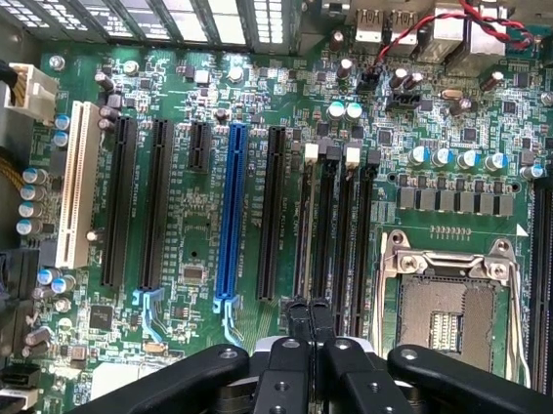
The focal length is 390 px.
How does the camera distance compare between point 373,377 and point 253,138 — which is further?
point 253,138

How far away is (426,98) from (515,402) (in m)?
0.166

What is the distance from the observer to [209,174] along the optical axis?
20.8 cm

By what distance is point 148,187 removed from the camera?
0.663 ft

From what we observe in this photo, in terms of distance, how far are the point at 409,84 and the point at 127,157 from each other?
154 millimetres

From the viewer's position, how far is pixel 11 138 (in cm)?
20.4

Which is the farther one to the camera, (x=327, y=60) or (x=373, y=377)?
(x=327, y=60)

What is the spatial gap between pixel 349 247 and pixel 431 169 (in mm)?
61

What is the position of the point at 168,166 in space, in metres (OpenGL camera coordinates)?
(-0.058, 0.022, -0.206)

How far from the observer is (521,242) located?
202mm

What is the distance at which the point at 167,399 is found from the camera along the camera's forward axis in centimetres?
8.5

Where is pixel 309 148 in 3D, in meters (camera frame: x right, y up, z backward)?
(0.016, 0.029, -0.189)

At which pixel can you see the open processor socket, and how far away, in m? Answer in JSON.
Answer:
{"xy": [448, 304], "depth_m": 0.200}

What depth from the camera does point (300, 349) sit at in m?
0.110

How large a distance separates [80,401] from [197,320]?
77 millimetres

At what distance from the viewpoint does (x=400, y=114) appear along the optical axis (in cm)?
20.7

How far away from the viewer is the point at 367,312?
20.1 centimetres
